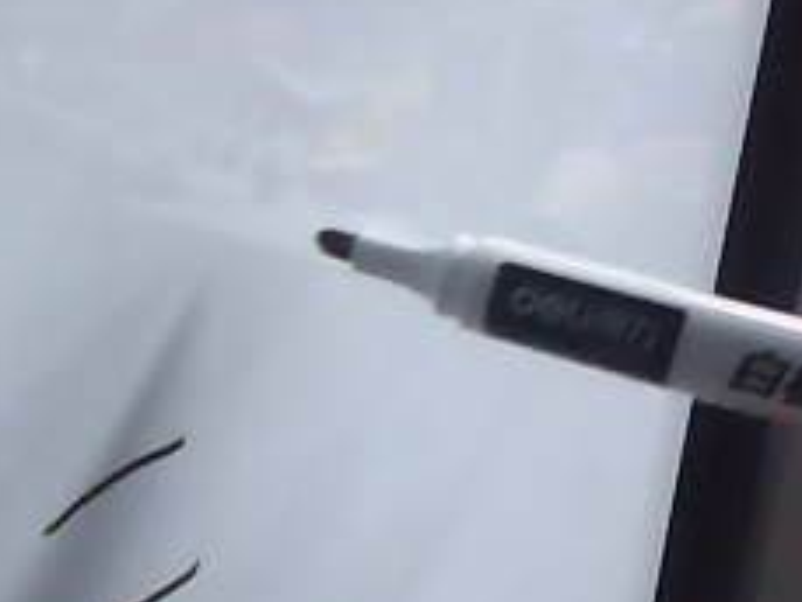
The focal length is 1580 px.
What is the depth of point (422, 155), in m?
0.301
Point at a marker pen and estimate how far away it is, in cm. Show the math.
Location: (744, 358)
Endpoints: (758, 416), (783, 317)
Size in pixels = √((783 - 758)² + (416 - 317)²) = 102 px
Real size ≈ 1.4 cm
Depth = focal length · real size / size in pixels = 1580 · 1.4 / 102 = 21.7 cm
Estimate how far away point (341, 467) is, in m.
0.318
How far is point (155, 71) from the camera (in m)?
0.240
